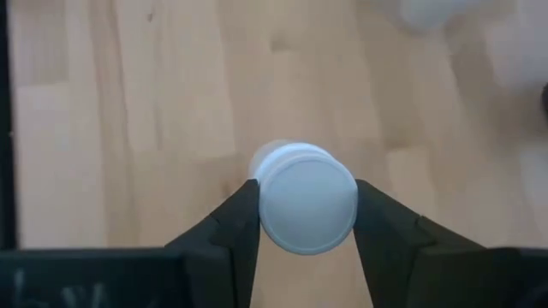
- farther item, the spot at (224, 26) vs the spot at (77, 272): The spot at (224, 26).
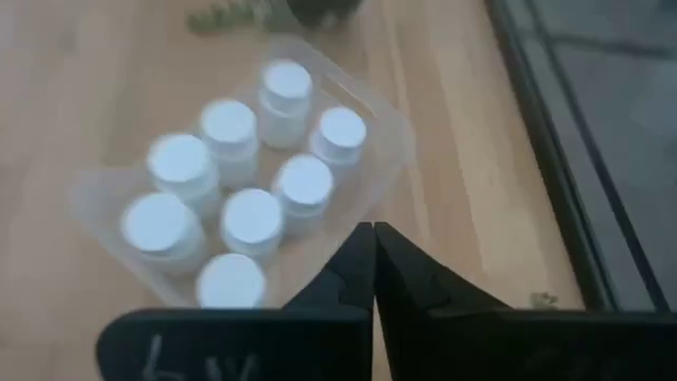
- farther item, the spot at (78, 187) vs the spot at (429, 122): The spot at (429, 122).
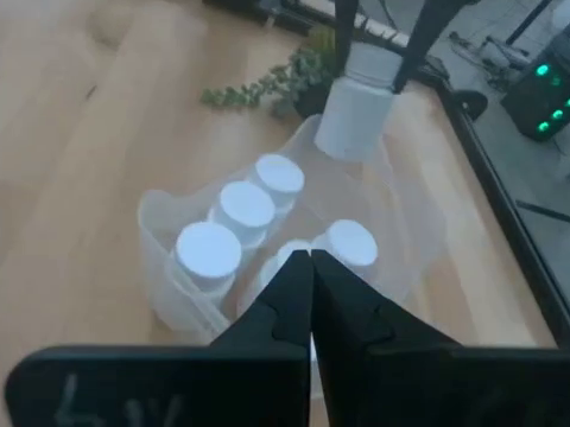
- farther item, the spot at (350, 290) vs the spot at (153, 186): The spot at (153, 186).
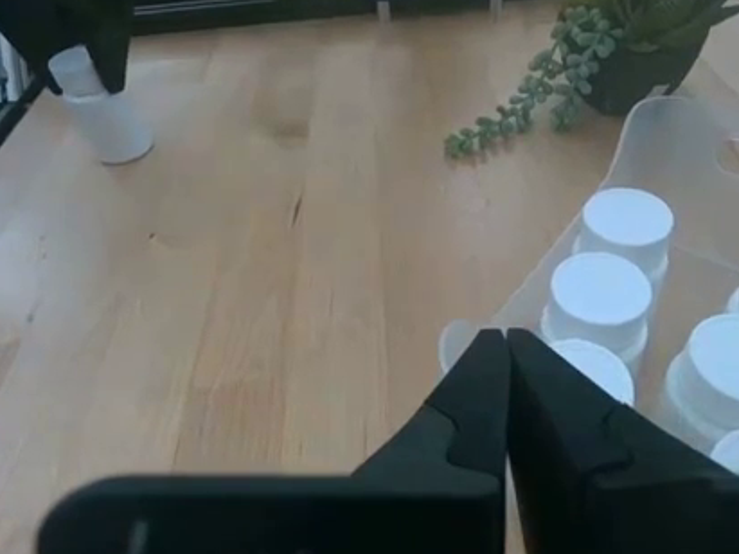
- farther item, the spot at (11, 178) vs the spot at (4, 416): The spot at (11, 178).
